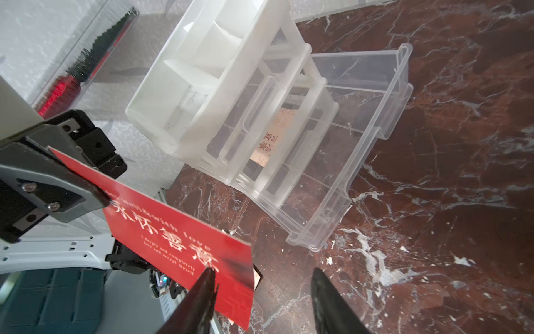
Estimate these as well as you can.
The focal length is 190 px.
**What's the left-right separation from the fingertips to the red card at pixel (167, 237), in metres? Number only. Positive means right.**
-0.059

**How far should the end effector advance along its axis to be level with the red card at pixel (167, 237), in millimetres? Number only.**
24

